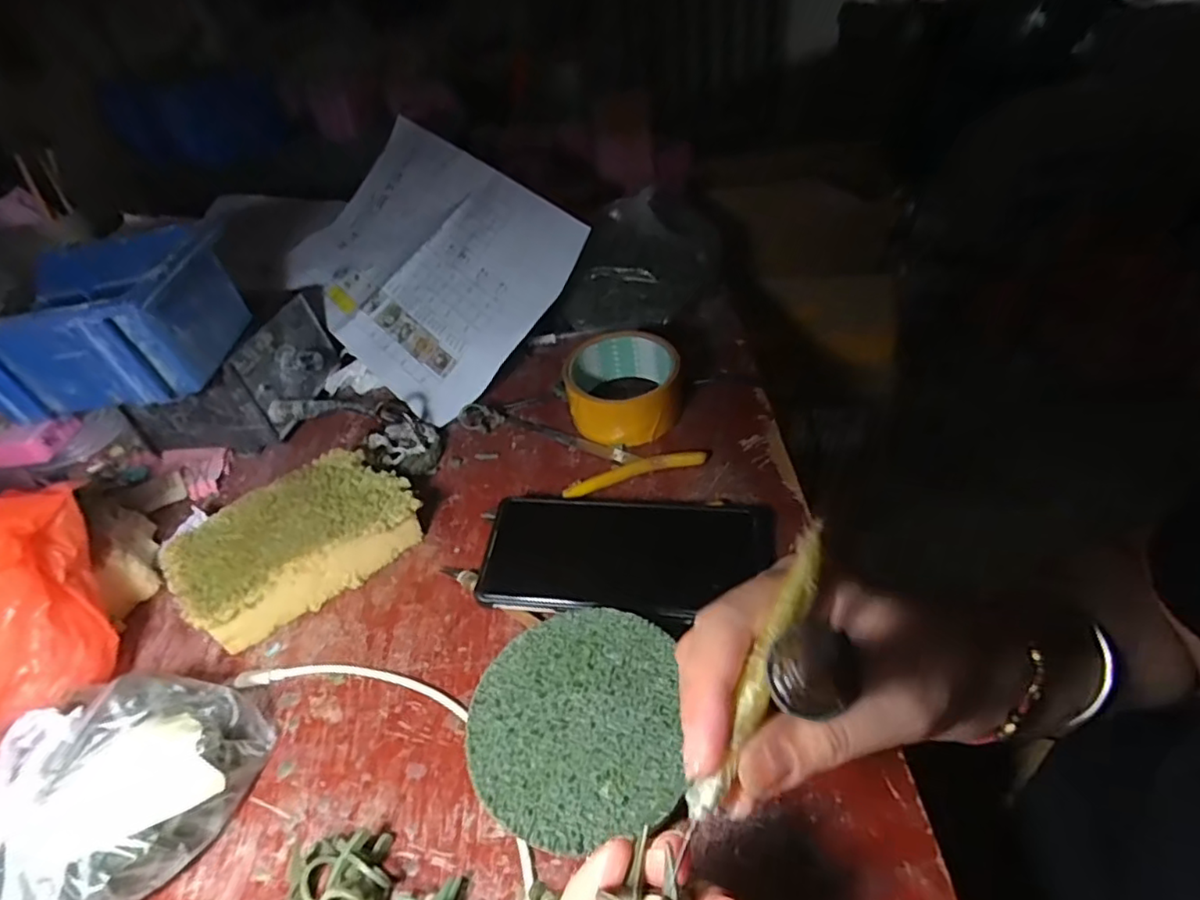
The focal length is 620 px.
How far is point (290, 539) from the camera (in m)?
0.379
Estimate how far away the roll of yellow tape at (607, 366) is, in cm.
48.0
